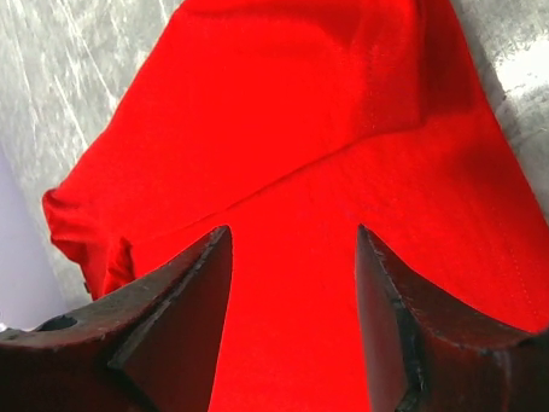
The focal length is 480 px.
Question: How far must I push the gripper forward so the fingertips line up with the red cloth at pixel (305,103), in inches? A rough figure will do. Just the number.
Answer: 3

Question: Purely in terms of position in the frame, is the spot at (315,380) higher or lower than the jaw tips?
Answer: lower

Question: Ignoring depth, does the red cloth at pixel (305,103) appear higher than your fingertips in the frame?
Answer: yes

